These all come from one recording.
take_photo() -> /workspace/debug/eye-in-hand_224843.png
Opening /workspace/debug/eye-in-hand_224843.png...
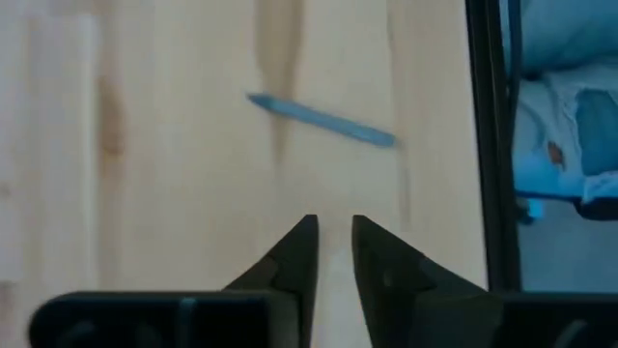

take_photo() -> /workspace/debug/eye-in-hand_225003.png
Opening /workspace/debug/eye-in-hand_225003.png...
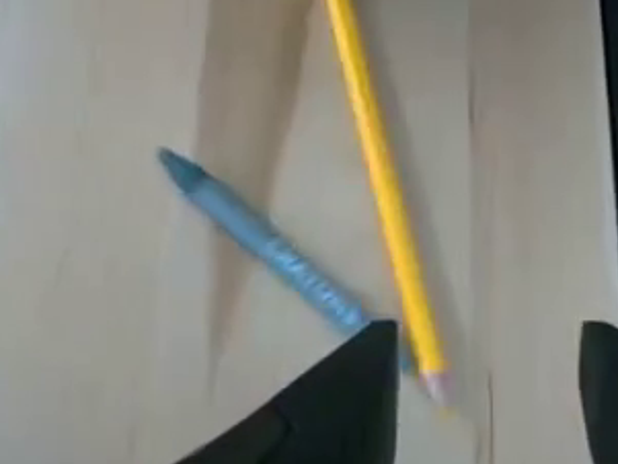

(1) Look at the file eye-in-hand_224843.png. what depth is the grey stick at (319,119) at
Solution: 7.4 inches
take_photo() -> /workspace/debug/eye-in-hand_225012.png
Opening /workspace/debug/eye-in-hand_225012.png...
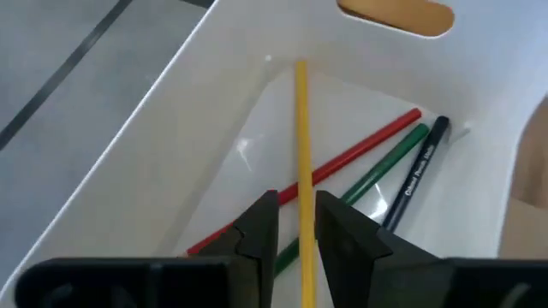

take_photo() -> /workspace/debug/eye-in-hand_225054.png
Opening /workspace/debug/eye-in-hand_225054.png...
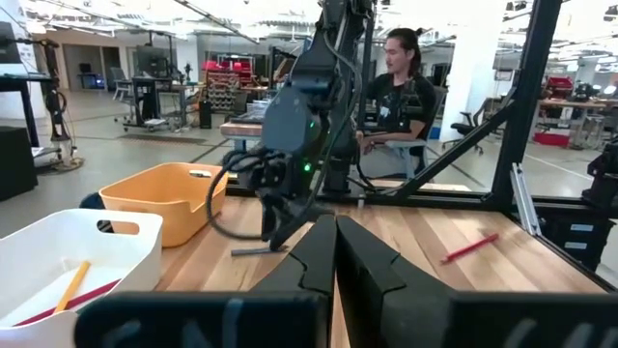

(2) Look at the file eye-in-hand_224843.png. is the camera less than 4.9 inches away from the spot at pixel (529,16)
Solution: No
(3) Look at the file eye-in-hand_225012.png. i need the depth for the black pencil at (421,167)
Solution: 6.2 inches
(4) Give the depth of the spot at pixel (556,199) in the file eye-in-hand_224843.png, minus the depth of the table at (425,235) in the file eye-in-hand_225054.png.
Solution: -14.2 inches
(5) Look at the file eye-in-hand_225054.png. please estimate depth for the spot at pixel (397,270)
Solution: 2.6 inches
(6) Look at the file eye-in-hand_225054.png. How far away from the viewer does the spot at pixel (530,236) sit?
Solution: 22.5 inches
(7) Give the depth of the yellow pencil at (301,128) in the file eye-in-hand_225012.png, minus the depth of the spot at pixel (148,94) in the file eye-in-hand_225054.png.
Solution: -185.4 inches
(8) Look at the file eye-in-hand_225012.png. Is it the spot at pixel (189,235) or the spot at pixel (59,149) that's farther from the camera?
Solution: The spot at pixel (59,149)
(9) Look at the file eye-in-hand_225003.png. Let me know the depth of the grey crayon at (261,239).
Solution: 7.6 inches
